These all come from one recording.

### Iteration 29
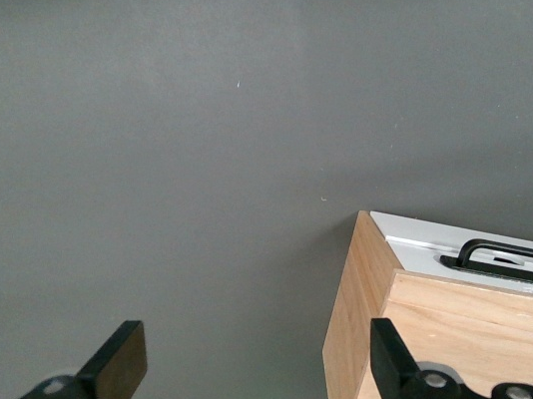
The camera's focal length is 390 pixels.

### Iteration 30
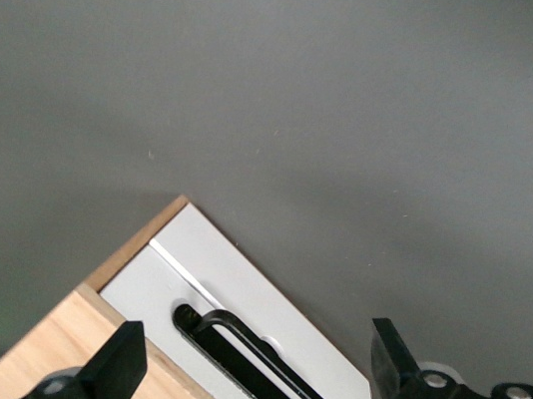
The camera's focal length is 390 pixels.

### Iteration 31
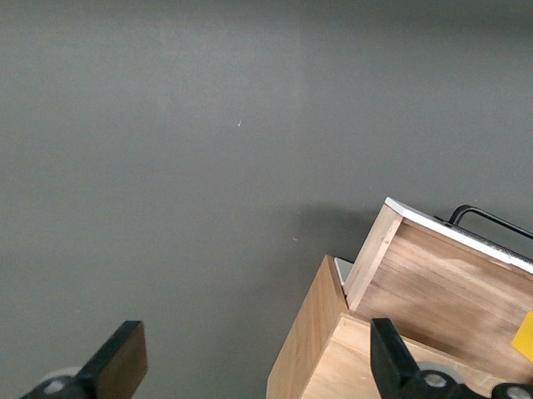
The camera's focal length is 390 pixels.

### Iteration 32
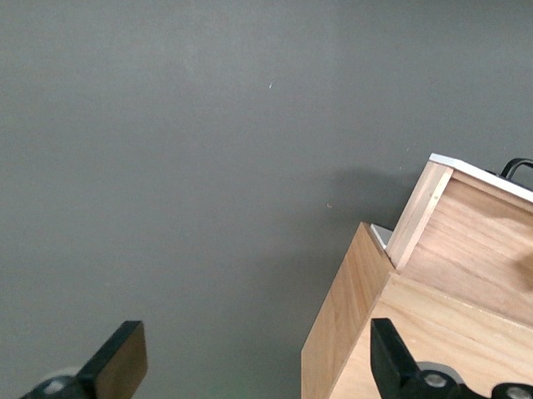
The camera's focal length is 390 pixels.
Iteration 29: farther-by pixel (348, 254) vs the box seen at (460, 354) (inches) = 7.6
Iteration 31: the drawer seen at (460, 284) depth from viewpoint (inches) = 19.7
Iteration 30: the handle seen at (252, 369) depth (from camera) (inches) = 13.0
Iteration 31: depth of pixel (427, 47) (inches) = 22.1
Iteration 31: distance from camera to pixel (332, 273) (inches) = 22.2
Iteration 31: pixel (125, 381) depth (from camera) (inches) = 5.3
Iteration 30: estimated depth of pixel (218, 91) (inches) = 16.3
